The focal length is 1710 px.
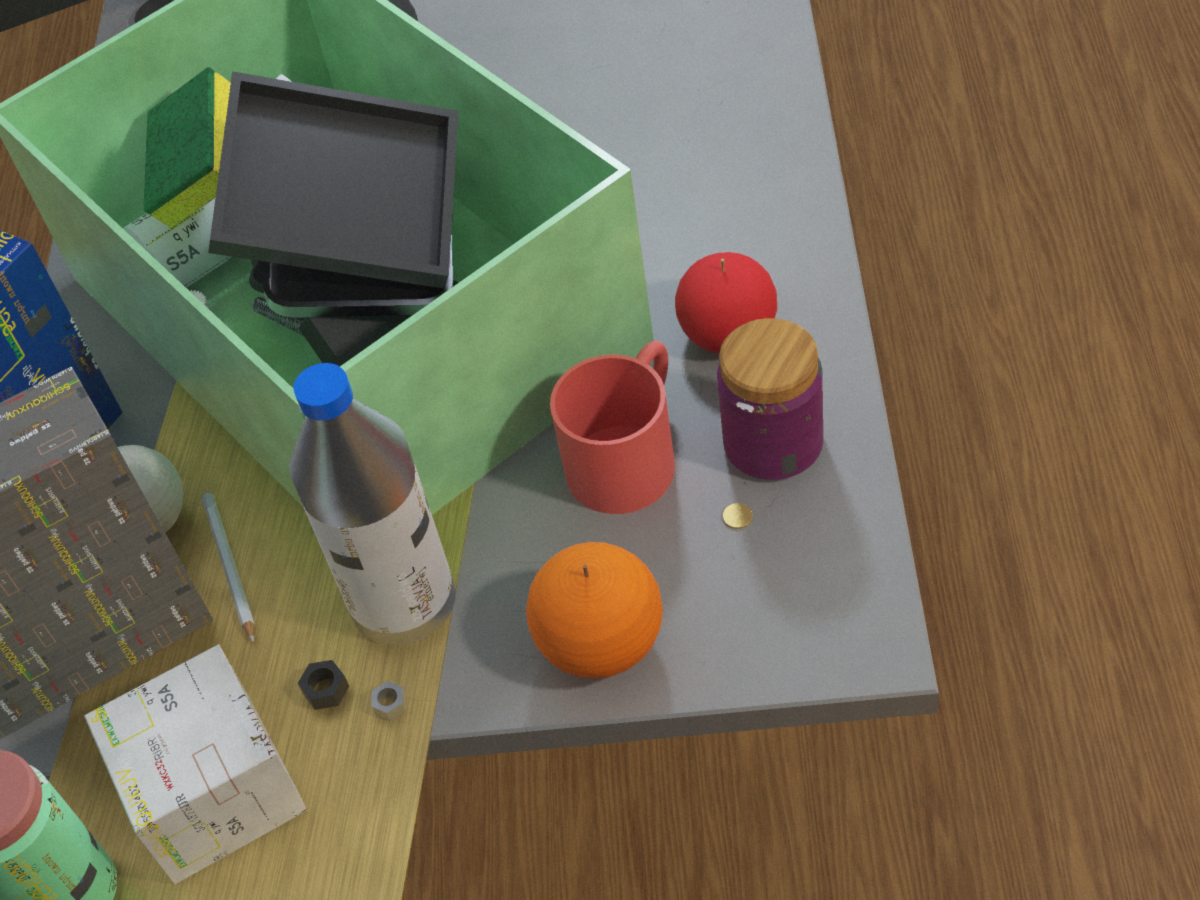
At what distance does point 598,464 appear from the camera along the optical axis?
1082 mm

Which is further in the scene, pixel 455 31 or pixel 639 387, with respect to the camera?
pixel 455 31

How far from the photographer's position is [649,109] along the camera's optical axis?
136.0 centimetres

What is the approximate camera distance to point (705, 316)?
1152mm

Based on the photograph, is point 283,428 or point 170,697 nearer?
point 170,697

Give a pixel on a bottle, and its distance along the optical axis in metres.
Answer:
[369,512], 0.968 metres

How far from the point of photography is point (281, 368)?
4.034 ft

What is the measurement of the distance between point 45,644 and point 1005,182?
1.613 m

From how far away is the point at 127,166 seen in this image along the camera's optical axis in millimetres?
1282

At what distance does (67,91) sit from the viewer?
120.9 centimetres

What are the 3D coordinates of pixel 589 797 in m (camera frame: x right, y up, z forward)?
(-0.011, -0.370, 1.817)

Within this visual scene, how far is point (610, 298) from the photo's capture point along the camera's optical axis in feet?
3.728

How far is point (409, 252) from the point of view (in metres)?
1.105

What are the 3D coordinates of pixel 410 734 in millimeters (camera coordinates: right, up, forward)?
(-115, -173, 1039)

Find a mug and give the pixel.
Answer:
[615, 413]

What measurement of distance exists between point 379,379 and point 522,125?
0.228 metres

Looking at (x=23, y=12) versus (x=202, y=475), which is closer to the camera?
(x=202, y=475)

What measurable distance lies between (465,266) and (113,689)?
1.321 ft

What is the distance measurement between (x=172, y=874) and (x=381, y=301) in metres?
0.372
